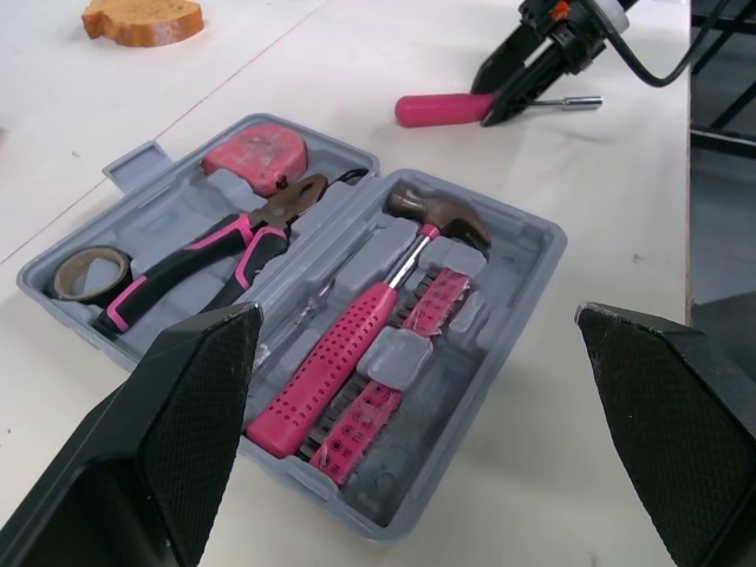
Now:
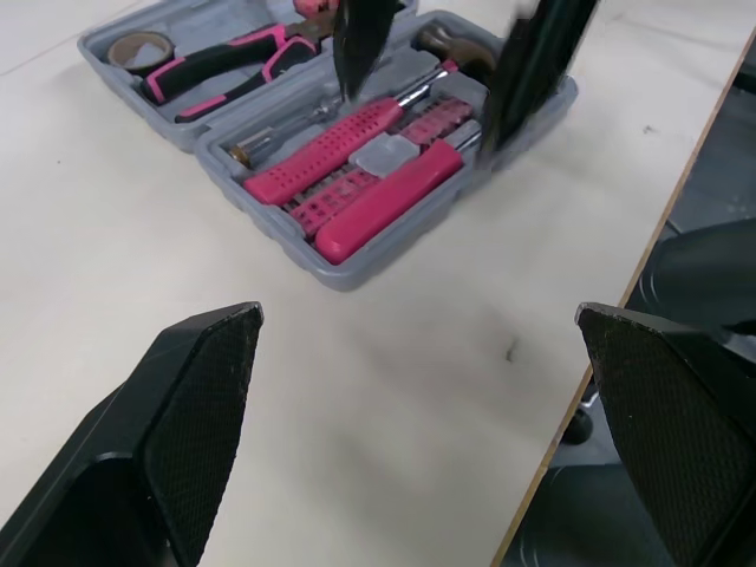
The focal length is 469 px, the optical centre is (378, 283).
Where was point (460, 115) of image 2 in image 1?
[461, 290]
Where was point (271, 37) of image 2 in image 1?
[236, 232]
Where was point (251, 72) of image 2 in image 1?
[221, 274]
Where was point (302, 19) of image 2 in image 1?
[264, 202]
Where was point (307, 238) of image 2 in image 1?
[340, 491]
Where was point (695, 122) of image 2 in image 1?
[673, 239]
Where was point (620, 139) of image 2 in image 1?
[615, 275]
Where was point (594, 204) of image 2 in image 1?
hidden
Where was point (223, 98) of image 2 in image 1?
hidden
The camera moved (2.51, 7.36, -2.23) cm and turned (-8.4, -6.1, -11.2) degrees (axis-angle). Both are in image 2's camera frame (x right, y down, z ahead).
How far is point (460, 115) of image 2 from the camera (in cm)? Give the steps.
Match in image 1: (461, 290)
Lens distortion: small
With the camera's turn undone = (461, 290) rotated by (8.4, 6.1, 11.2) degrees = (518, 242)
Parallax in y = 242 - 115 = 127 px
Pixels from centre = 242 - 283 = -41 px
Depth = (focal length * move down - pixels from centre * move ahead) / parallax = (469 * 7.36 - (-41) * (-2.23)) / 127 = (3451.84 - 91.43) / 127 = 3360.41 / 127 = 26.5 cm
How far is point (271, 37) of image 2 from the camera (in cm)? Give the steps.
Match in image 1: (236, 232)
Lens distortion: small
With the camera's turn undone = (236, 232) rotated by (8.4, 6.1, 11.2) degrees = (305, 141)
Parallax in y = 141 - 37 = 104 px
Pixels from centre = 141 - 283 = -142 px
Depth = (focal length * move down - pixels from centre * move ahead) / parallax = (469 * 7.36 - (-142) * (-2.23)) / 104 = (3451.84 - 316.66) / 104 = 3135.18 / 104 = 30.1 cm
